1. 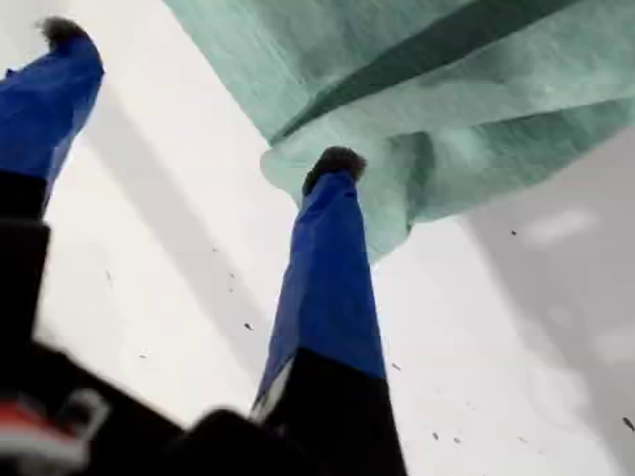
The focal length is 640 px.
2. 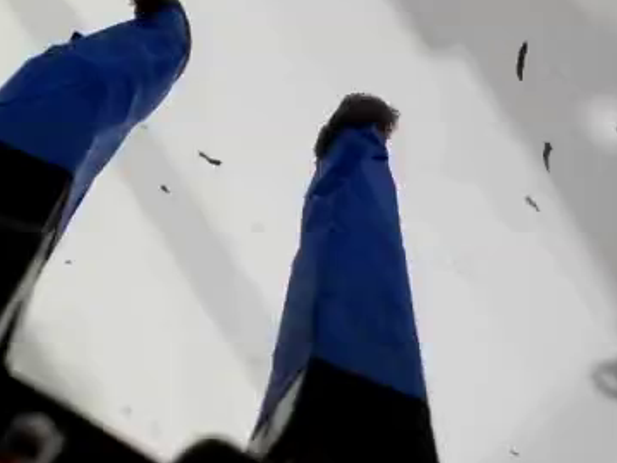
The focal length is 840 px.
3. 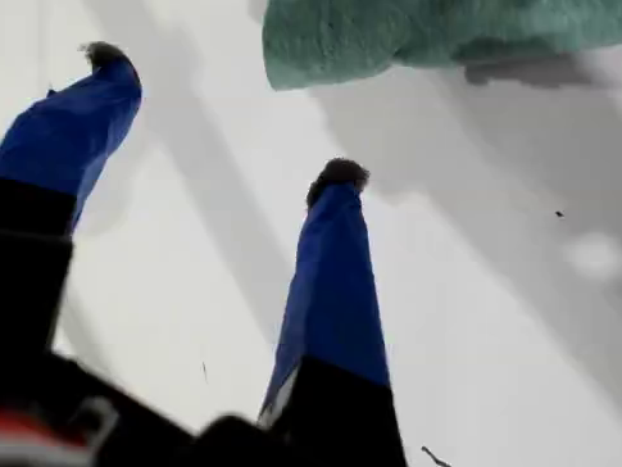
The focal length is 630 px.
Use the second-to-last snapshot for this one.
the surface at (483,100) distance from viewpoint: 25 cm
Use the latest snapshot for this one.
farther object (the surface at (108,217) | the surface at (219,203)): the surface at (108,217)
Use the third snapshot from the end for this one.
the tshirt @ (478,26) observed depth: 18 cm
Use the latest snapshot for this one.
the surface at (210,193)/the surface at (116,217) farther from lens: the surface at (116,217)
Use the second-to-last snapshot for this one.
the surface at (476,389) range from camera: 30 cm
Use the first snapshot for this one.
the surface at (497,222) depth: 21 cm
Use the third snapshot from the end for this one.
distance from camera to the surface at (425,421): 28 cm
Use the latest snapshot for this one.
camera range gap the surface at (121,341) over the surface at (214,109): 11 cm
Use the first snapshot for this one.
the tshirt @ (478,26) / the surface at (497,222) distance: 6 cm
